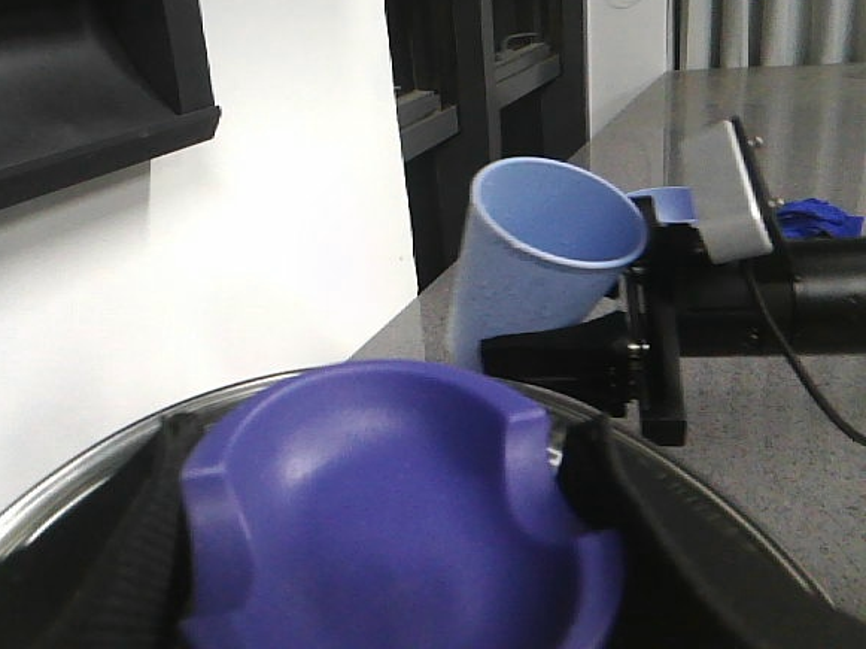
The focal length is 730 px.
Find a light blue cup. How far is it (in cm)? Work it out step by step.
Position in the image: (553, 234)
Edge pixels: (460, 255), (613, 283)
Span in pixels = sqrt((613 - 460)^2 + (283 - 255)^2) = 156 px
Real span: about 7.7 cm
Distance = focal length * real span / span in pixels = 730 * 7.7 / 156 = 36.0 cm
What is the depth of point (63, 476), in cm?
22.8
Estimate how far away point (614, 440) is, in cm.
9.2
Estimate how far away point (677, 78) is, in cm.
222.0
